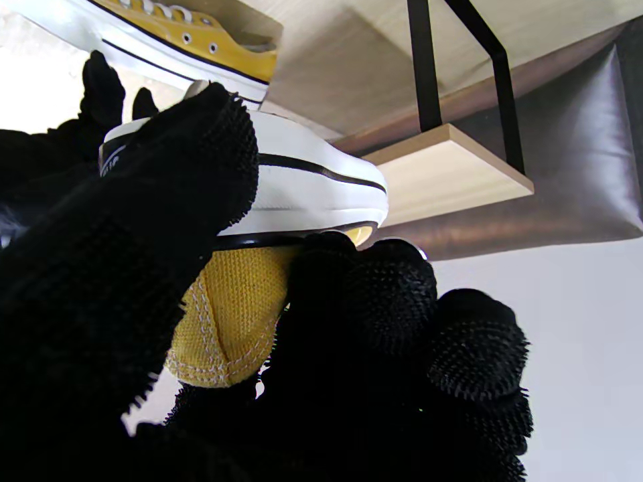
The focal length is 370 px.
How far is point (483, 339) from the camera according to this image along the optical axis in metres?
0.093

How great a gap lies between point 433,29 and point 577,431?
41.0cm

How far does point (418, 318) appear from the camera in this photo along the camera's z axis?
0.322 feet

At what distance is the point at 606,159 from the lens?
40.2cm

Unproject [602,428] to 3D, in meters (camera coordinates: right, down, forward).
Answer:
(0.252, 0.170, 0.356)

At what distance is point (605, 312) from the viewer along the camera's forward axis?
377mm

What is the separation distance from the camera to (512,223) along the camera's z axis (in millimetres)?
447

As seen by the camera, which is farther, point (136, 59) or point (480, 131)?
point (480, 131)

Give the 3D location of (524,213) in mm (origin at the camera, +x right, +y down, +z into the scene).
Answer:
(222, -29, 441)

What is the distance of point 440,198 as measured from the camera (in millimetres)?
410

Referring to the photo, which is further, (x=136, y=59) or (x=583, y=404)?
(x=583, y=404)

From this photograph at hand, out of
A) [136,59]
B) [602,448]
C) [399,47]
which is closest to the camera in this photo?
[136,59]

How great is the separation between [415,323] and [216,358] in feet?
0.182

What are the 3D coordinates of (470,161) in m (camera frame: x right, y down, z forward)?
(0.113, -0.061, 0.303)

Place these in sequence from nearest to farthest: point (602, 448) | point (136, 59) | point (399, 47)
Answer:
point (136, 59) < point (602, 448) < point (399, 47)

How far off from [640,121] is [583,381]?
0.830 feet

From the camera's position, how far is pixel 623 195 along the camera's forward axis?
1.278 ft

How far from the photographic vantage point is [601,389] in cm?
36.4

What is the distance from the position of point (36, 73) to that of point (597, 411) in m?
0.685

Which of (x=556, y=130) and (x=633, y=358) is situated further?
(x=556, y=130)

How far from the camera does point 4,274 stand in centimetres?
4.5

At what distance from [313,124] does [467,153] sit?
333 millimetres
